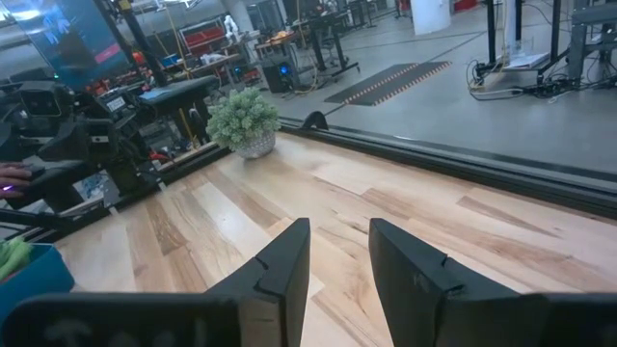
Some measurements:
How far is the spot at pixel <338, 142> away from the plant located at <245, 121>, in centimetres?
18.8 cm
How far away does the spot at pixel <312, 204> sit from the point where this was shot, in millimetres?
460 mm
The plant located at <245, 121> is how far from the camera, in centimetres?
61.4 cm
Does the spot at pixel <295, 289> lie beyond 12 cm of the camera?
no
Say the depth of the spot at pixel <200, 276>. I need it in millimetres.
393 mm
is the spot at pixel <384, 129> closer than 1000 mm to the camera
no
